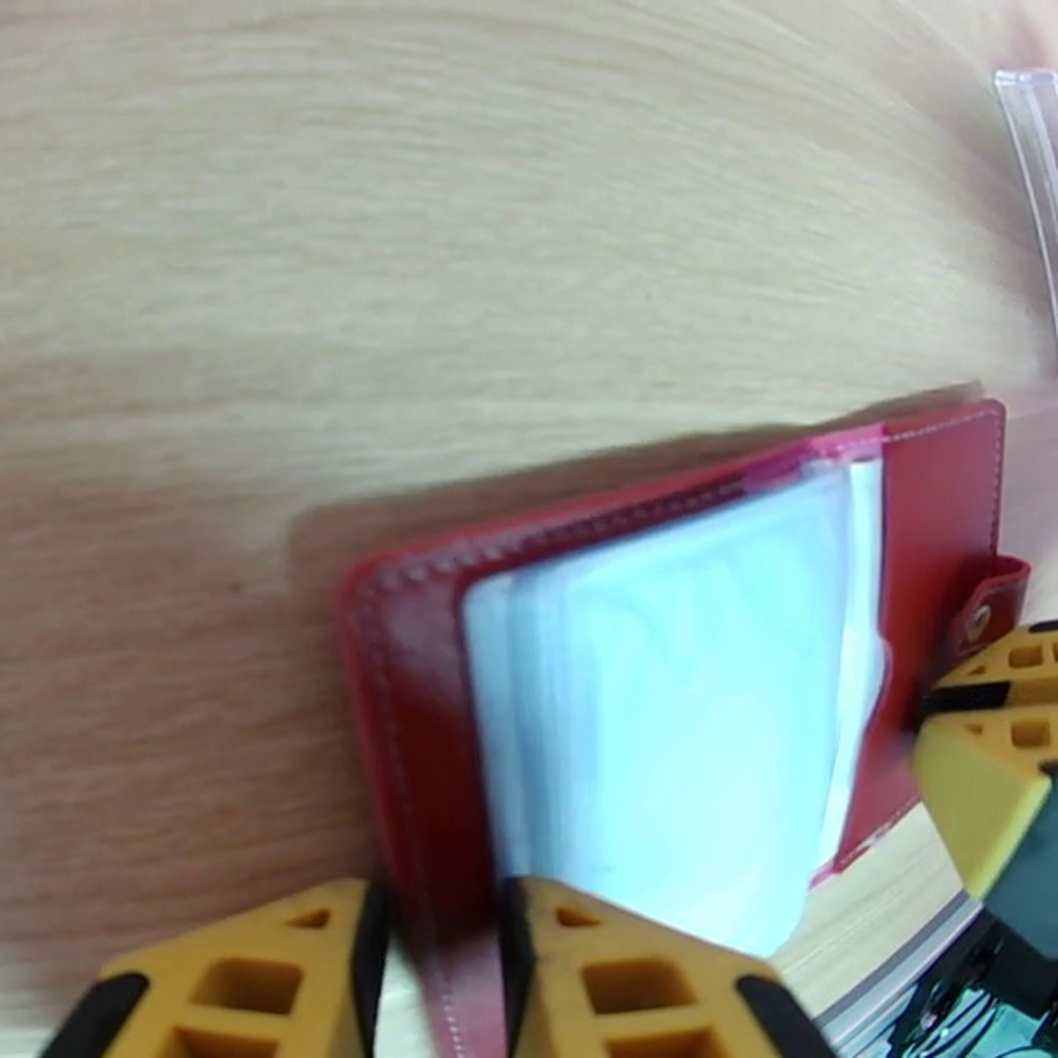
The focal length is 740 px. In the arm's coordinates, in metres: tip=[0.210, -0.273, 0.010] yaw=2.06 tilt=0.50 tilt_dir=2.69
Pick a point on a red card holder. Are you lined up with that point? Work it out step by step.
Red card holder: at (950, 592)
Going straight down, the gripper lands at: (446, 903)
Error right in the picture ~ 0.126 m
Error up in the picture ~ 0.029 m
Picture right, in the arm's axes = (cos(yaw), sin(yaw)) = (cos(2.06), sin(2.06)) = (-0.470, 0.883)
Picture up, in the arm's axes = (-sin(yaw), cos(yaw)) = (-0.883, -0.470)
Move = error right * picture right + error up * picture up = 0.126 * (-0.470, 0.883) + 0.029 * (-0.883, -0.470) = (-0.085, 0.098) m
Goal = tip + move = (0.210, -0.273) + (-0.085, 0.098) = (0.125, -0.175) m
Distance to move = sqrt((-0.085)**2 + 0.098**2) = 0.130 m
Lined up (within 0.02 m)? 0.130 >= 0.02, so no
